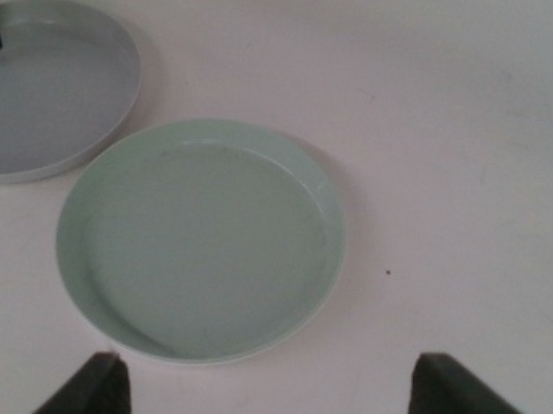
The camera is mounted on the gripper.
Operator: How far is the surface at (462, 383) from the surface at (249, 309), in m?
Robot: 0.335
Operator: Which is nearer to us in this shot, the surface at (48, 55) or the surface at (462, 383)?
Robot: surface at (462, 383)
Operator: How far does the surface at (107, 16) sit from the surface at (375, 134), in m?
Robot: 0.230
Operator: Which one's nearer, the surface at (107, 16) or the surface at (371, 359)?
Robot: surface at (371, 359)
Operator: Let me check the distance from the surface at (456, 246) to the surface at (48, 55). Use m.
Robot: 0.347
